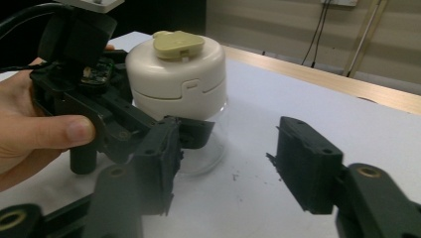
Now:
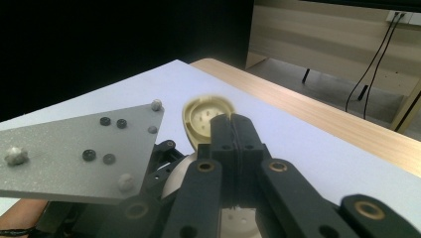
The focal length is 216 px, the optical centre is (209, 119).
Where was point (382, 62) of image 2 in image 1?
[321, 40]
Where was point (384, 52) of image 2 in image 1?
[321, 30]
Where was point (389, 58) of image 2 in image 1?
[326, 35]
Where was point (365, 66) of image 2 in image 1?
[308, 44]
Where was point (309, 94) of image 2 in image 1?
hidden
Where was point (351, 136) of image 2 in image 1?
[285, 74]
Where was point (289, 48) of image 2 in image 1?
[243, 32]
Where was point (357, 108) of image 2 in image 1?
hidden
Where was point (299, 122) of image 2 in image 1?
[243, 65]
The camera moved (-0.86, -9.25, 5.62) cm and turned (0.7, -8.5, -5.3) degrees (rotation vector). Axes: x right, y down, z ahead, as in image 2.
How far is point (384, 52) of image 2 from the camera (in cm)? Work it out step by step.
Match in image 1: (321, 30)
Lens distortion: small
With the camera's turn undone = (321, 30) rotated by (-0.7, 8.5, 5.3) degrees = (373, 38)
Disparity in y = 38 - 52 = -14 px
Pixels from centre = 38 - 119 = -81 px
Depth = (focal length * move down - pixels from centre * move ahead) / disparity = (216 * (-9.25) - (-81) * 5.62) / (-14) = (-1998 - (-455.22)) / (-14) = -1542.78 / (-14) = 110.2 cm
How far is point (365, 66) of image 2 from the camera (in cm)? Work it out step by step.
Match in image 1: (308, 44)
Lens distortion: small
With the camera's turn undone = (308, 44) rotated by (-0.7, 8.5, 5.3) degrees = (357, 52)
Disparity in y = 52 - 66 = -14 px
Pixels from centre = 52 - 119 = -67 px
Depth = (focal length * move down - pixels from centre * move ahead) / disparity = (216 * (-9.25) - (-67) * 5.62) / (-14) = (-1998 - (-376.54)) / (-14) = -1621.46 / (-14) = 115.8 cm
